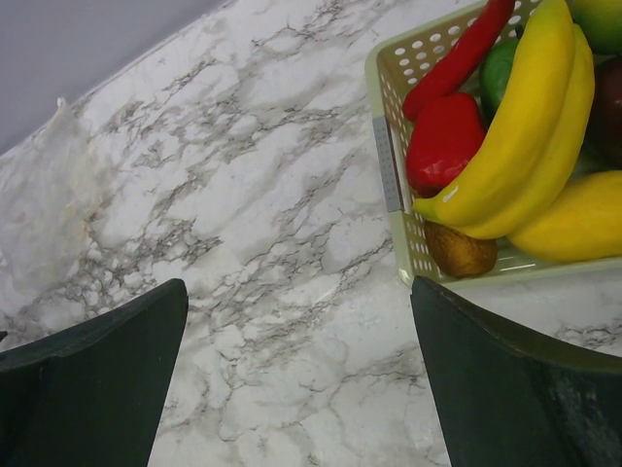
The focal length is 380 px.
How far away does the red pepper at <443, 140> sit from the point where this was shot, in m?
0.301m.
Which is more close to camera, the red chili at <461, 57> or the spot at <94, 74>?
The red chili at <461, 57>.
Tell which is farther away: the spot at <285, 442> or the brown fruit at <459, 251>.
The spot at <285, 442>.
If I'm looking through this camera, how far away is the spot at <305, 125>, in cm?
44.1cm.
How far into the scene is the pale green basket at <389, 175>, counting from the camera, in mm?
299mm.
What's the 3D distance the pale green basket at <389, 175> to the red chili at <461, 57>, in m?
0.114m.
